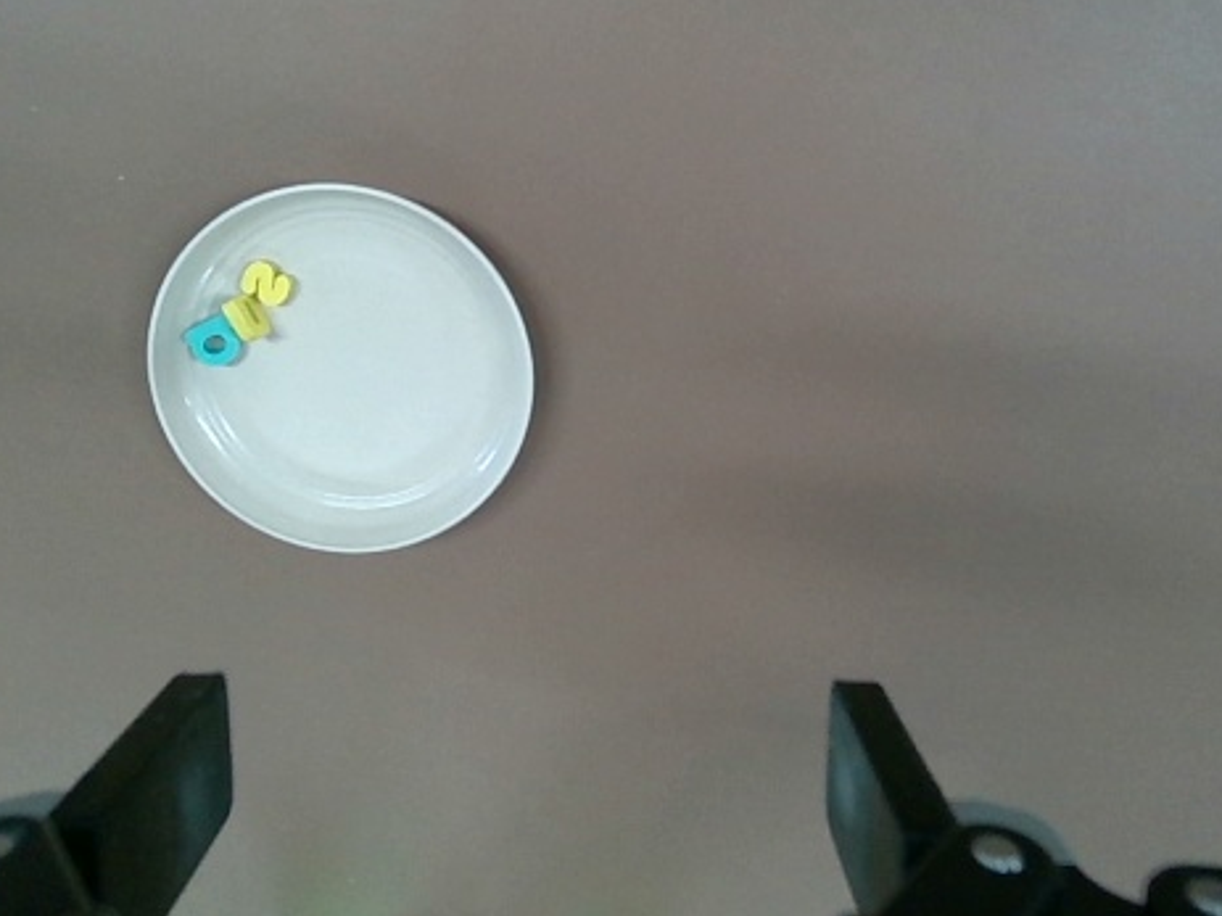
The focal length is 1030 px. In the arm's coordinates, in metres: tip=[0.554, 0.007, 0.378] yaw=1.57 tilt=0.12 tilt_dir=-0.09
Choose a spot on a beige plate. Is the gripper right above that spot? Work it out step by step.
Beige plate: pixel (376, 421)
Where the gripper would land: (585, 273)
Gap right in the picture: about -0.115 m
Gap up in the picture: about -0.081 m
Picture right, in the arm's axes = (cos(yaw), sin(yaw)) = (cos(1.57), sin(1.57)) = (0.001, 1.000)
Picture up, in the arm's axes = (-sin(yaw), cos(yaw)) = (-1.000, 0.001)
Move = gap right * picture right + gap up * picture up = -0.115 * (0.001, 1.000) + (-0.081) * (-1.000, 0.001) = (0.081, -0.115) m
New position = tip + move = (0.554, 0.007) + (0.081, -0.115) = (0.635, -0.108) m
Length of the move = sqrt(0.081^2 + (-0.115)^2) = 0.141 m
Lined up (within 0.02 m)? 0.141 >= 0.02, so no
